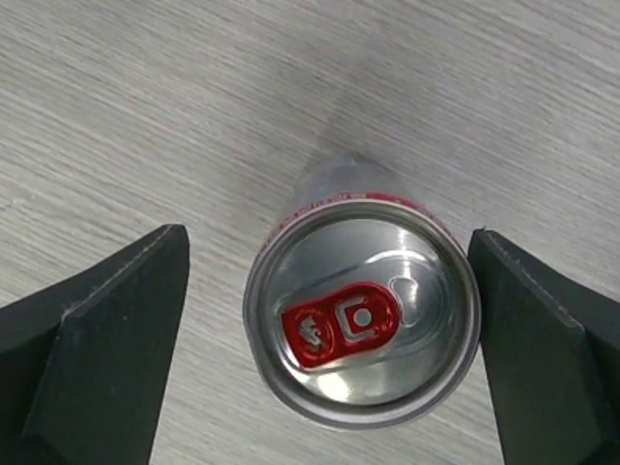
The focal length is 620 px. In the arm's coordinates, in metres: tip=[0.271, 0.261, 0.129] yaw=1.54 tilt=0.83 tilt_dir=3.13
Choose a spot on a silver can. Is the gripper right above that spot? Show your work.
Silver can: pixel (360, 293)
Where the gripper would land: (326, 242)
Gap right in the picture ≈ 0.008 m
Gap up in the picture ≈ -0.007 m
Picture right, in the arm's axes = (cos(yaw), sin(yaw)) = (cos(1.54), sin(1.54)) = (0.031, 1.000)
Picture up, in the arm's axes = (-sin(yaw), cos(yaw)) = (-1.000, 0.031)
Move = gap right × picture right + gap up × picture up = 0.008 × (0.031, 1.000) + (-0.007) × (-1.000, 0.031) = (0.007, 0.008) m
Goal = tip + move = (0.271, 0.261) + (0.007, 0.008) = (0.278, 0.269) m
Length of the move = √(0.007² + 0.008²) = 0.011 m
Lined up (within 0.02 m)? 0.011 < 0.02, so yes
